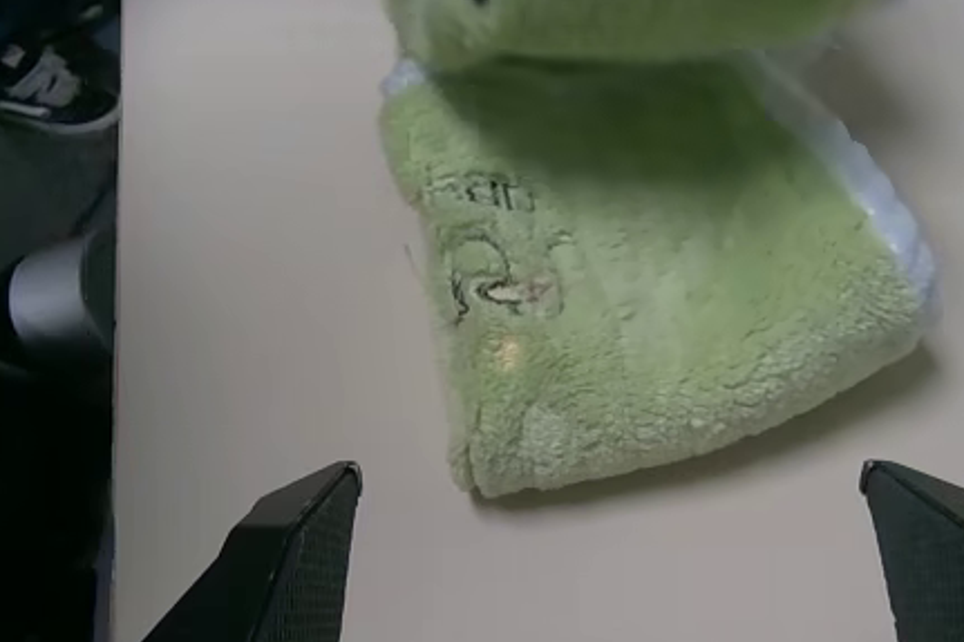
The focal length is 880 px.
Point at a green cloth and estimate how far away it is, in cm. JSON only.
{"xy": [663, 280], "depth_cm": 21.6}
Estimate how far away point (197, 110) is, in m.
0.301
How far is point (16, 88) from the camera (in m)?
1.176
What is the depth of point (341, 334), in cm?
25.4
